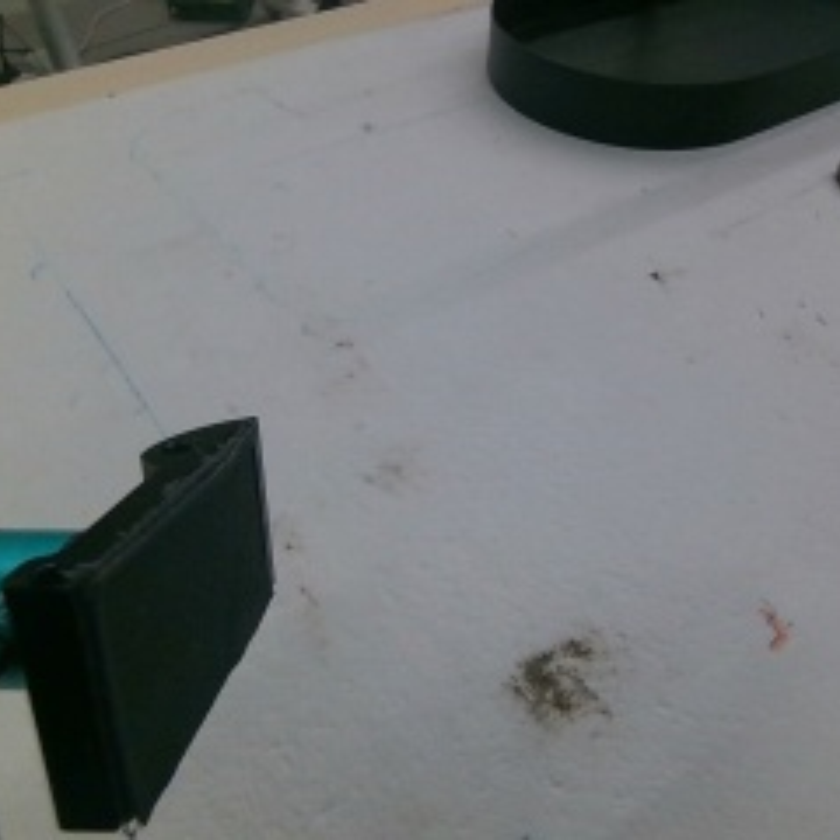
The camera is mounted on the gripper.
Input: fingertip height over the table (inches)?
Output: 3.2 inches
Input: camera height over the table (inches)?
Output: 6.7 inches
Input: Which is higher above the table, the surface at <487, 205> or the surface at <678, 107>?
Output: The surface at <678, 107>
